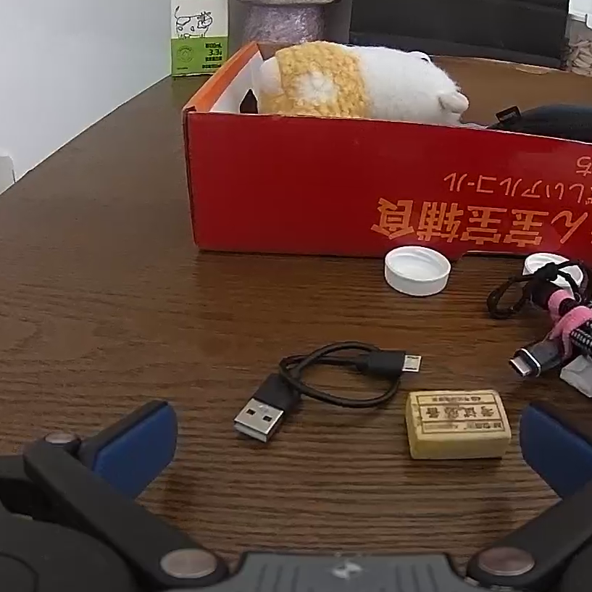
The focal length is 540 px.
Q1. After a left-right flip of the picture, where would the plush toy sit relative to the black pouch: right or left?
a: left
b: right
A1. b: right

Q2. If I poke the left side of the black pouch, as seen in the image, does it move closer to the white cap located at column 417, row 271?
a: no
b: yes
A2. a: no

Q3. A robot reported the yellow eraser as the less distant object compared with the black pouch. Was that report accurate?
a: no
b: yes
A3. b: yes

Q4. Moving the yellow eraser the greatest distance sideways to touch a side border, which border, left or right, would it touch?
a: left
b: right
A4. a: left

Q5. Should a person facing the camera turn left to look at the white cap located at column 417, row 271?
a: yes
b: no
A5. a: yes

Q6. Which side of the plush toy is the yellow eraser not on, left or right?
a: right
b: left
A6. b: left

